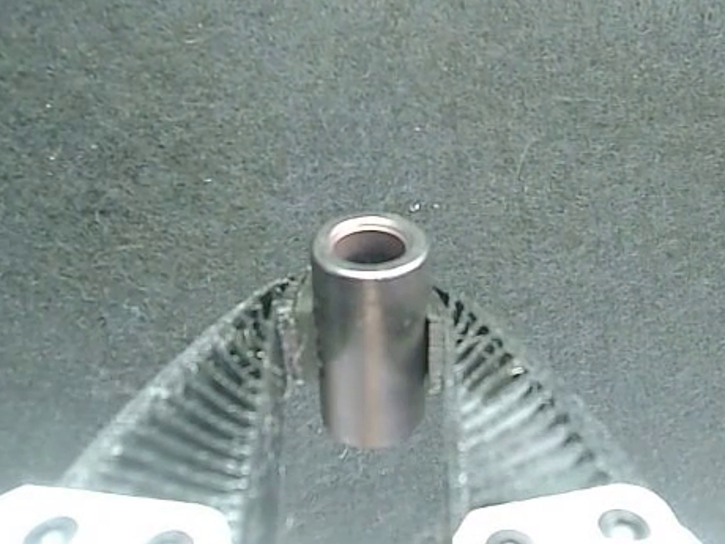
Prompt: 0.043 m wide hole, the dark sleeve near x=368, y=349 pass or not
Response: yes

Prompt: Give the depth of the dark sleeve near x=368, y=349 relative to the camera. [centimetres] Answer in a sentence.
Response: Looking through the camera, the dark sleeve near x=368, y=349 is about 11.4 cm away.

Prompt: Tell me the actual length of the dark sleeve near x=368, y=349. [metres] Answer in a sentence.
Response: In the real world, the longest dimension of the dark sleeve near x=368, y=349 is about 0.040 m.

